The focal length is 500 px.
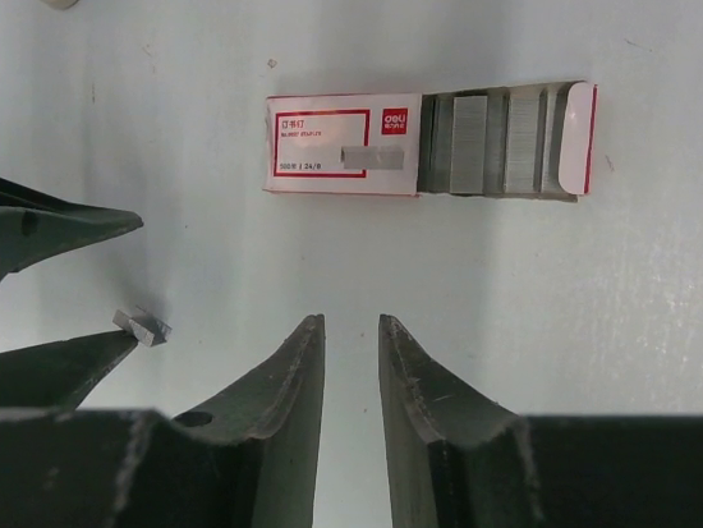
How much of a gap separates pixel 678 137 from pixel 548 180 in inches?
1.73

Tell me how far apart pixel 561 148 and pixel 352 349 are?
11.4 centimetres

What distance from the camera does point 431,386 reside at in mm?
91

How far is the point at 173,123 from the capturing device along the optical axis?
0.790ft

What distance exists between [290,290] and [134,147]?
0.110 metres

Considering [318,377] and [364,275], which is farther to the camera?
[364,275]

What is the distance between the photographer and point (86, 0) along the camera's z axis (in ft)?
0.837

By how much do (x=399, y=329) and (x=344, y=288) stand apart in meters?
0.087

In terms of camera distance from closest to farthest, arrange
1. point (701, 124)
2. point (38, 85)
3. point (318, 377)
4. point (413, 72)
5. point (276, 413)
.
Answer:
point (276, 413) < point (318, 377) < point (701, 124) < point (413, 72) < point (38, 85)

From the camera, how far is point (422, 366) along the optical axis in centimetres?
10.2

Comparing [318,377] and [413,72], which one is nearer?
[318,377]

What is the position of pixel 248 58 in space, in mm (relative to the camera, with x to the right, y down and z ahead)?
(-46, -92, 224)

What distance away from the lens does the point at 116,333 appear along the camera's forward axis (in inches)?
9.74

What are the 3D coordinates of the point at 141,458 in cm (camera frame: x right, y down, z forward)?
(-1.4, 1.3, 3.3)

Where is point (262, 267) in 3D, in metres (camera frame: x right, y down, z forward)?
(-0.040, 0.002, 0.229)

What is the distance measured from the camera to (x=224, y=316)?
23.8cm

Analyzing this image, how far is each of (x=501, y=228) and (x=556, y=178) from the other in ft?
0.089

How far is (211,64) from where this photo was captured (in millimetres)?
231

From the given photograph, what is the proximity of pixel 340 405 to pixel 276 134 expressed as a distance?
120mm

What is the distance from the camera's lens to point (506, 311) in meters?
0.192

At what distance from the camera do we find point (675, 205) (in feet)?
0.557

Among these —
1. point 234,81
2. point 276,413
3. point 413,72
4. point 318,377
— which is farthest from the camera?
point 234,81
